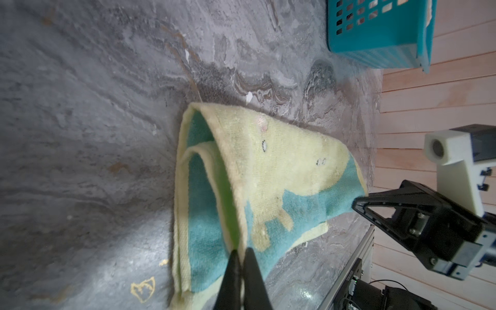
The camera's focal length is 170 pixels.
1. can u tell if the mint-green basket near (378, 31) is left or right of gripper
right
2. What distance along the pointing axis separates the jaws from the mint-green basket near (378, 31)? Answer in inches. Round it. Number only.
7
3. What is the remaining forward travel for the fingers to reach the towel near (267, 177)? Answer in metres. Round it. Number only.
0.07
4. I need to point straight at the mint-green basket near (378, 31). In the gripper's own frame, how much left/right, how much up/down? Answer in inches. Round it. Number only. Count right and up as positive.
[6, 5]
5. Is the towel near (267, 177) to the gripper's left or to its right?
right
